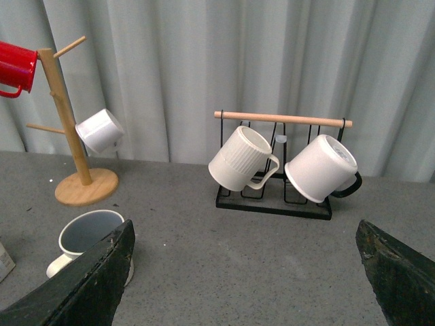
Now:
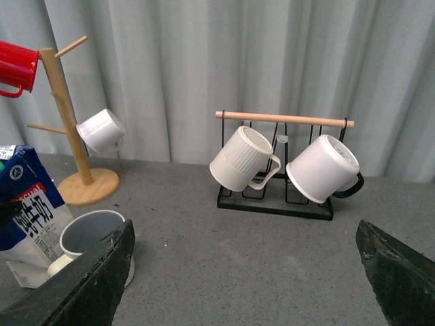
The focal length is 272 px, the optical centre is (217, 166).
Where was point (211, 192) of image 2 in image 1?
[209, 192]
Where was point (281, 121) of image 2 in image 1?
[280, 121]
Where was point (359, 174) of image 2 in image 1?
[357, 173]
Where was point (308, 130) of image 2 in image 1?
[307, 129]
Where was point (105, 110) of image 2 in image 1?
[103, 110]
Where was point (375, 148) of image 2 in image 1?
[373, 148]
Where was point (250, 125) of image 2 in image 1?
[249, 125]
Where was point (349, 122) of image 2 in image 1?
[347, 122]
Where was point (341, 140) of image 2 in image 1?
[339, 139]
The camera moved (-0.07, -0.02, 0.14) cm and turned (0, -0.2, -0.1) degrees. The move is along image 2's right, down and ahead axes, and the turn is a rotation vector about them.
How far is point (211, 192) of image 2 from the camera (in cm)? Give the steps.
Match in image 1: (209, 192)
Lens distortion: small
Without the rotation = (209, 192) rotated by (0, 0.2, 0.1) degrees = (210, 192)
Shift in x = 210 − 211 = -1 px, too small to triangulate
Estimated depth ≈ 59.0 cm
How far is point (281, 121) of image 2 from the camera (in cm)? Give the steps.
Match in image 1: (280, 121)
Lens distortion: small
Without the rotation = (280, 121) rotated by (0, 0.2, 0.1) degrees = (281, 121)
Shift in x = 281 − 281 = 0 px, too small to triangulate
Estimated depth ≈ 49.6 cm
